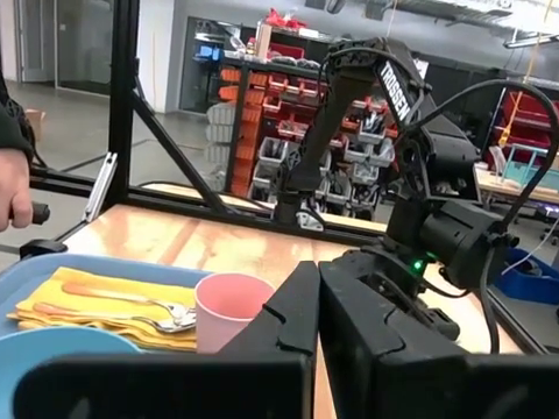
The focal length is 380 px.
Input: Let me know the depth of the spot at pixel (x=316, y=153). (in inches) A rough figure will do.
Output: 28 inches.
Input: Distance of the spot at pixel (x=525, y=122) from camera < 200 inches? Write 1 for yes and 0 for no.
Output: 1
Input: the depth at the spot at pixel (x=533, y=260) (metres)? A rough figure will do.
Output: Depth: 2.67 metres.
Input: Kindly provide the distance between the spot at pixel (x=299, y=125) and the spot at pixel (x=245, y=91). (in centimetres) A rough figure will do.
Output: ~42 centimetres
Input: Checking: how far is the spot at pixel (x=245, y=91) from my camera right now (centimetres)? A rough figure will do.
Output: Maybe 238 centimetres.
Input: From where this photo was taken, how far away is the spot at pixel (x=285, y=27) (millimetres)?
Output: About 3186 millimetres from the camera.
